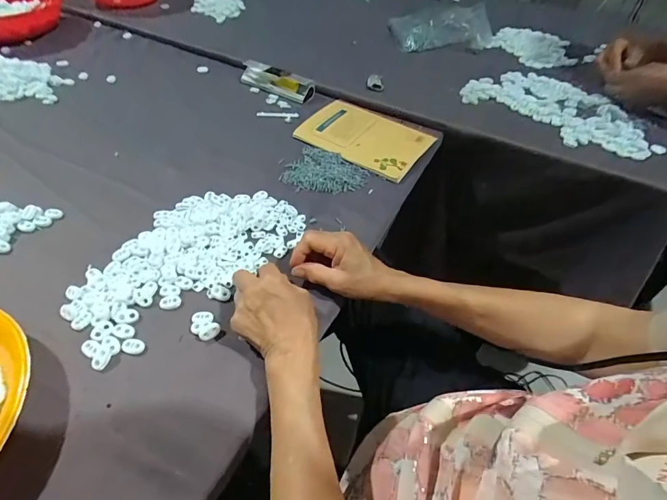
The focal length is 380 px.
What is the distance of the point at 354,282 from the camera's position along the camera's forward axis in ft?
1.366

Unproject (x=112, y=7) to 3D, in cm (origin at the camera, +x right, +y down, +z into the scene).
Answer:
(-62.6, -68.6, 108.1)

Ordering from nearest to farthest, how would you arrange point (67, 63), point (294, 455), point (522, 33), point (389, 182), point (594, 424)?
point (594, 424) → point (294, 455) → point (389, 182) → point (67, 63) → point (522, 33)

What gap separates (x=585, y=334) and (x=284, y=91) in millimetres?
659

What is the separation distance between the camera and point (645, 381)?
0.768 feet

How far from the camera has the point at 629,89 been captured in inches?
28.51

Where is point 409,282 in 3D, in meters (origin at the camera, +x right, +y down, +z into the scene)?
(0.085, 0.036, 0.425)

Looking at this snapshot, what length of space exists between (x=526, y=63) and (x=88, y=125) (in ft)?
3.050

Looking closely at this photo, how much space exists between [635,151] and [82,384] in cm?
85.5

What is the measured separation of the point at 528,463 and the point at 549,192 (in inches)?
21.75

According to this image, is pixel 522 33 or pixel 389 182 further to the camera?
pixel 522 33

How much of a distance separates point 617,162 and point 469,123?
242 mm

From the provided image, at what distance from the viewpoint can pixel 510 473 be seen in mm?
216

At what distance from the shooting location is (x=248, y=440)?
1.117 feet

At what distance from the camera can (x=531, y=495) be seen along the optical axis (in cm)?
20.0

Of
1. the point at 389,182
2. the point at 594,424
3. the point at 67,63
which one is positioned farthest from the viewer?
the point at 67,63

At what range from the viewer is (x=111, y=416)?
1.147 ft

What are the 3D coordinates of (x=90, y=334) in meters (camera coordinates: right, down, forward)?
(-0.252, 0.088, 0.396)

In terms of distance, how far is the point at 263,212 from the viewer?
1.713ft

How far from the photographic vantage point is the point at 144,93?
2.485 ft

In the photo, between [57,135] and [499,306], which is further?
[57,135]

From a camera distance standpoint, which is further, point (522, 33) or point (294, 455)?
point (522, 33)

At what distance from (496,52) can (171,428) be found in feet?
3.488
